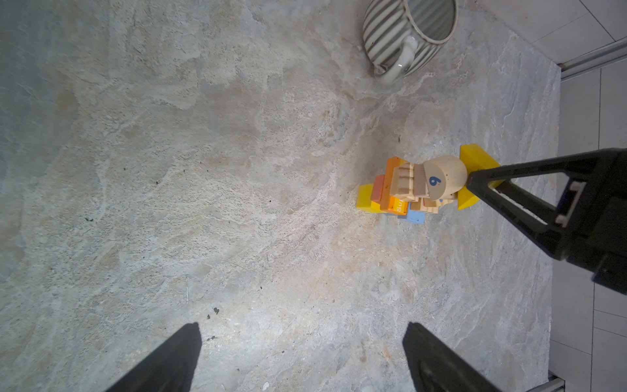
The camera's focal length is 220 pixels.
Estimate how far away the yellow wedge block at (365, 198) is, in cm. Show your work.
True size ≈ 3.6 cm
Edge pixels: (361, 185), (370, 212)
Size in the image = sqrt((370 - 361)^2 + (212 - 185)^2) = 28 px
Distance = focal length * true size / size in the image = 220 * 3.6 / 28 = 28.3 cm
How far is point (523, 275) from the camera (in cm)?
47.2
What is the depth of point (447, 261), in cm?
37.3
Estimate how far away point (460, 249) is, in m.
0.39
